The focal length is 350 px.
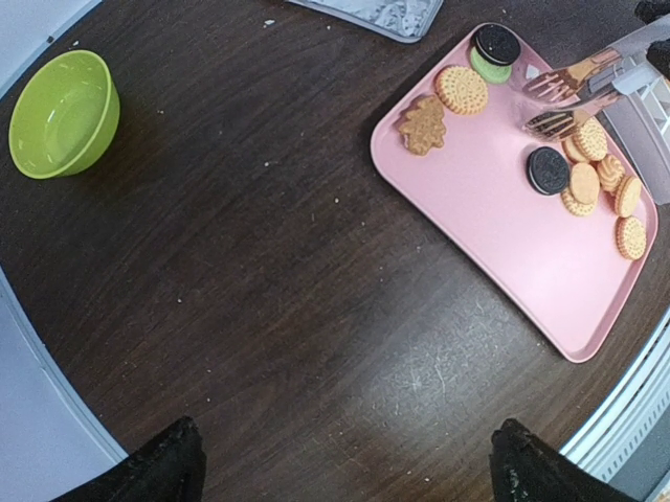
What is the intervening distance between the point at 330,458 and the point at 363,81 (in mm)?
330

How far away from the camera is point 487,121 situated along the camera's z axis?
0.936 feet

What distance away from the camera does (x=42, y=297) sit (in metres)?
0.248

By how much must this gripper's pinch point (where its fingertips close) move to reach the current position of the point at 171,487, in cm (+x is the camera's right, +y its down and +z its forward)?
(-4.8, 0.8, -1.9)

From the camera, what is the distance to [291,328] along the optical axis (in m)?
0.272

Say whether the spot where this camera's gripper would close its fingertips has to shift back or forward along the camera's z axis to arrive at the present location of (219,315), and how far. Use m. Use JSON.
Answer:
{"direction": "forward", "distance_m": 0.173}

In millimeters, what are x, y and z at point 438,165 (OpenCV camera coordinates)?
(79, -81, 280)

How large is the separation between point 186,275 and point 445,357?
225 millimetres

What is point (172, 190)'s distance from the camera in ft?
0.860

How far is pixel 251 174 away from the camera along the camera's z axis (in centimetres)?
26.9

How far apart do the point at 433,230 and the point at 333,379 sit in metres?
0.147

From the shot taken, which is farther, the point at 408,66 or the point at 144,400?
the point at 408,66

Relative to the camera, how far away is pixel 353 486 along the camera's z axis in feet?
0.910

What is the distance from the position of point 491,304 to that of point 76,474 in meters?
0.417

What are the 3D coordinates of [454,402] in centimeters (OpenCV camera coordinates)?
(9.9, 12.5, 28.6)

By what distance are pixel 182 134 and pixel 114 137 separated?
69mm

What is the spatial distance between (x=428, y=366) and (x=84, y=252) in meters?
0.317

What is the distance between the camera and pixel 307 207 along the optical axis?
27.3 centimetres

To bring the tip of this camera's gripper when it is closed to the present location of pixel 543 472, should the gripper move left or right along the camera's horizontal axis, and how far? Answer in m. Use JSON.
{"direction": "right", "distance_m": 0.045}

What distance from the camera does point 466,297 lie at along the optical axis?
0.940ft

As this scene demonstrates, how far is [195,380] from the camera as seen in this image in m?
0.264

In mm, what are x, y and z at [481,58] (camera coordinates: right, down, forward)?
(129, -191, 276)

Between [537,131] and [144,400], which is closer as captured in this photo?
[144,400]

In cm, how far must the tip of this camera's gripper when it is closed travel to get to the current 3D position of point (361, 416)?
20.1
